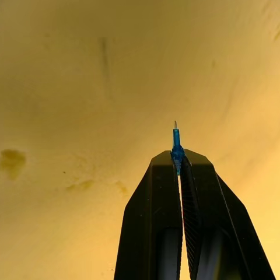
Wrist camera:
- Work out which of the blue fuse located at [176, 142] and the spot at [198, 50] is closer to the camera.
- The blue fuse located at [176, 142].
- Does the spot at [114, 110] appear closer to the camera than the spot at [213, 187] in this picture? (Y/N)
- N.
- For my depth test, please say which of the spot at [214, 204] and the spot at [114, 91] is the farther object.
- The spot at [114, 91].
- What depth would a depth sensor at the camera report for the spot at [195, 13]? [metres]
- 0.118 m.
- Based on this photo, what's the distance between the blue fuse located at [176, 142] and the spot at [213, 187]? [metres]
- 0.035 m.
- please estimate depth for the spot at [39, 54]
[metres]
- 0.099 m.
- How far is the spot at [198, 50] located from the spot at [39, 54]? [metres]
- 0.079 m.
